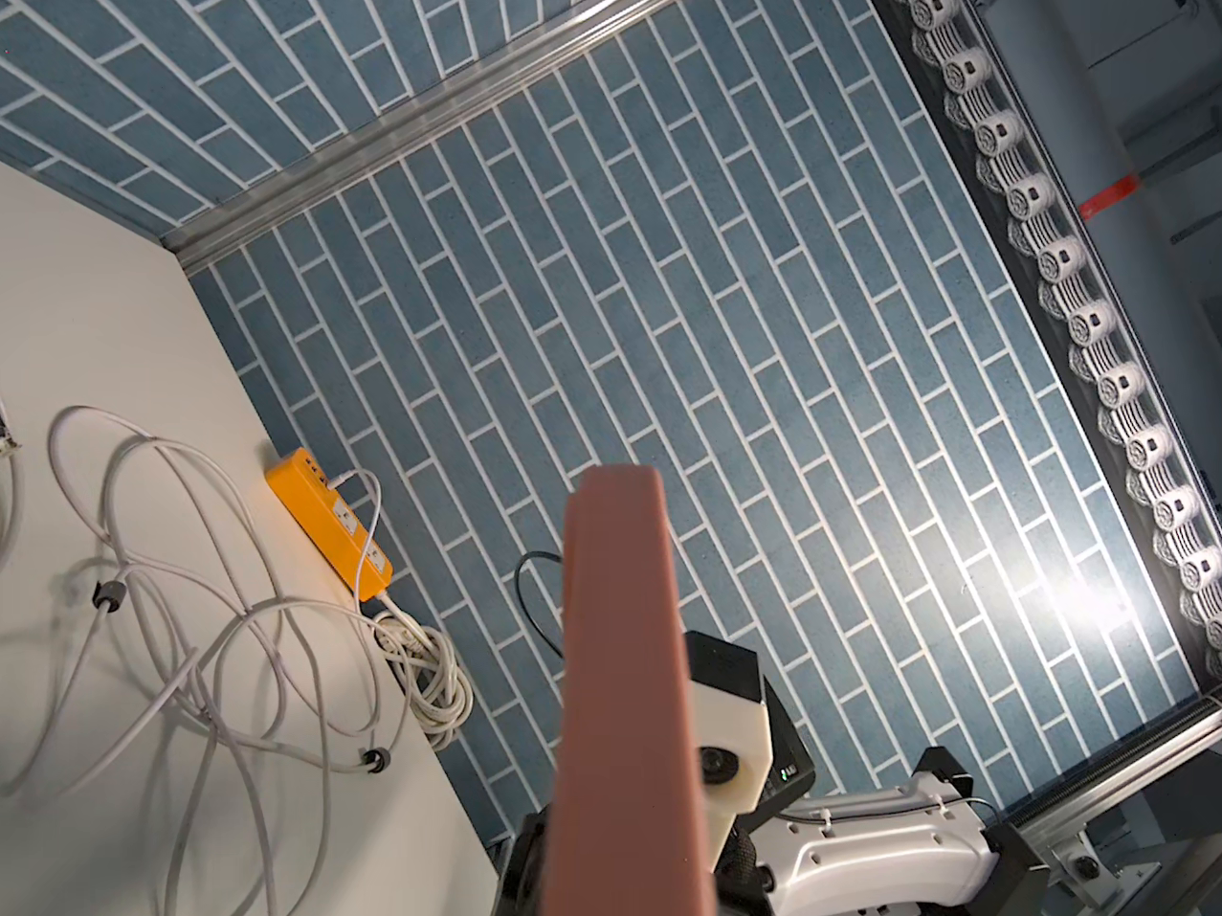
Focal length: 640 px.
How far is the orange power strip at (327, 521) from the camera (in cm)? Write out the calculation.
Physical size ≈ 15.3 cm
Edges: (282, 460), (381, 593)
Apparent size = √((381 − 282)² + (593 − 460)²) = 166 px
Distance = focal length × physical size ÷ apparent size = 640 × 15.3 ÷ 166 = 59.0 cm
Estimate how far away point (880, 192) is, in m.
0.710
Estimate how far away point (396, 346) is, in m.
0.695
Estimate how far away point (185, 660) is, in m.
0.373
